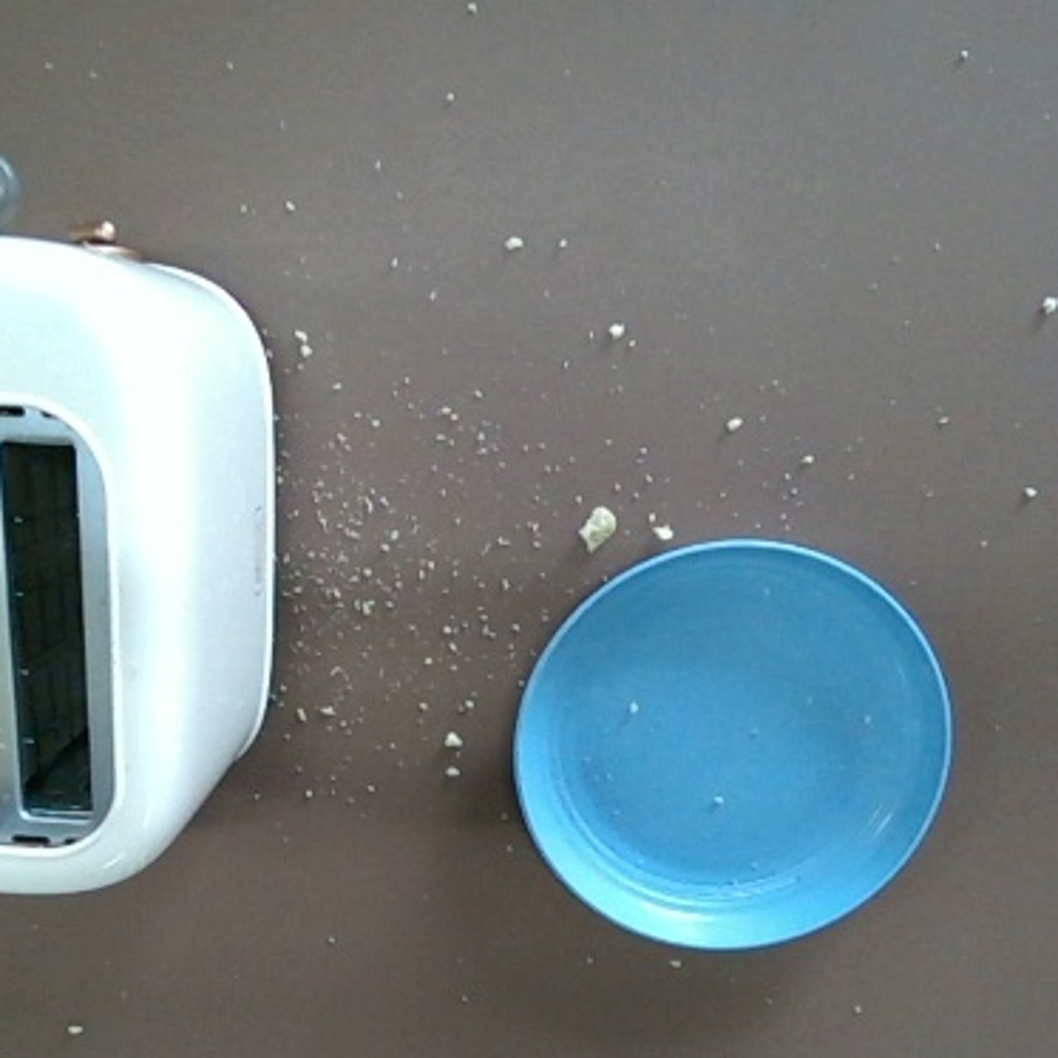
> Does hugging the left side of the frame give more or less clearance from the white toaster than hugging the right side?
less
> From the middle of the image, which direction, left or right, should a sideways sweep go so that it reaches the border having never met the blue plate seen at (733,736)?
left
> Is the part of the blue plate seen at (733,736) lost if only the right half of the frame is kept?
no
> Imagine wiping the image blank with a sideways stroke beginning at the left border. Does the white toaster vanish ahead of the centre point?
yes
